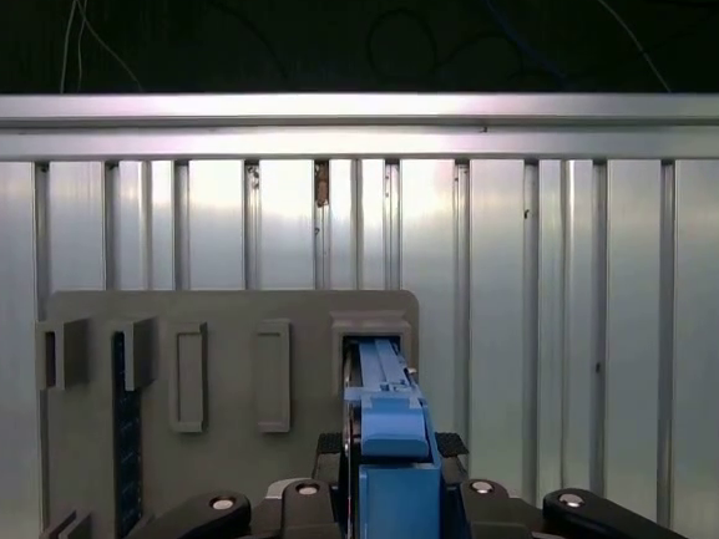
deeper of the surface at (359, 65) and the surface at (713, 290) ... The surface at (359, 65)
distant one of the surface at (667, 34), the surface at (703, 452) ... The surface at (667, 34)
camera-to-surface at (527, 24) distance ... 109.8 cm
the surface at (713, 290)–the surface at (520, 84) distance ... 93.5 cm
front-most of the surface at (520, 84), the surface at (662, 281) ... The surface at (662, 281)
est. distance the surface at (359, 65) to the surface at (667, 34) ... 69.8 cm
